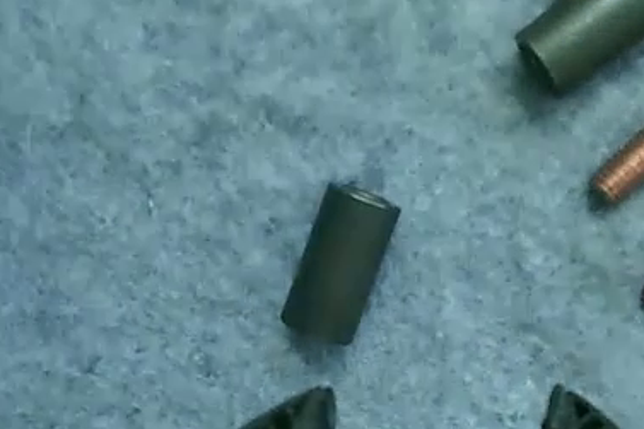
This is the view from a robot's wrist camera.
will need to grip the loose sleeve, how wide is it
(Unit: mm)
17 millimeters
Before I go further, how long is the loose sleeve? (Unit: mm)
36 millimeters
Let me check the distance from the sleeved bolt at (605, 12) to the loose sleeve at (342, 264). (Unit: mm)
76 millimeters
Tell me the distance from the viewpoint to the loose sleeve. (Unit: mm)
171 millimeters
